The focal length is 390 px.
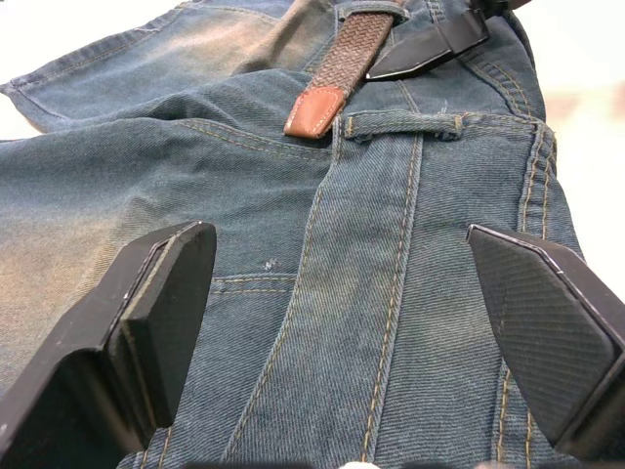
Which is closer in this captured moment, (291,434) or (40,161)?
(291,434)

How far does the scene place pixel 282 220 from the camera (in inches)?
7.47

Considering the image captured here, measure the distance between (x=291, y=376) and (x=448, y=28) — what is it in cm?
22.2

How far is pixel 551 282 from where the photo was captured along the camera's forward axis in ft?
0.21

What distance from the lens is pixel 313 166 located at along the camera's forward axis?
0.680ft

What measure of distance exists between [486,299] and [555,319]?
2.4 cm

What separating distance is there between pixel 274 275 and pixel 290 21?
0.719ft

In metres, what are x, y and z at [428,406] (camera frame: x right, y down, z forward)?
(0.040, 0.060, 0.131)

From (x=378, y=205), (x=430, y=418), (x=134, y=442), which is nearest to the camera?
(x=134, y=442)

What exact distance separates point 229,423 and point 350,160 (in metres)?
0.13

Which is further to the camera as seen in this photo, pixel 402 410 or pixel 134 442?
pixel 402 410

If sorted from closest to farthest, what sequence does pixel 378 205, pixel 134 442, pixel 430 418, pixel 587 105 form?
pixel 134 442
pixel 430 418
pixel 378 205
pixel 587 105

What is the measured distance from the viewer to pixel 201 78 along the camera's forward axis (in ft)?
0.90

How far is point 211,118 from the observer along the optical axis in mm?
227

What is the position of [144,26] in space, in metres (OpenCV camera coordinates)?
(-0.150, -0.185, 0.341)

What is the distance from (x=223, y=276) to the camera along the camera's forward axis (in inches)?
6.91

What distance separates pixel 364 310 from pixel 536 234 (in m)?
0.08

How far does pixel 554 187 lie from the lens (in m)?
0.18

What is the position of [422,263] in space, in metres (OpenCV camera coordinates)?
(0.047, 0.013, 0.163)

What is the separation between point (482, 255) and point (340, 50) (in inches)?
8.32

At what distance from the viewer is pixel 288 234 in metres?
0.18

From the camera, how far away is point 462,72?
0.24 m

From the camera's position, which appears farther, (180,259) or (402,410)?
(402,410)
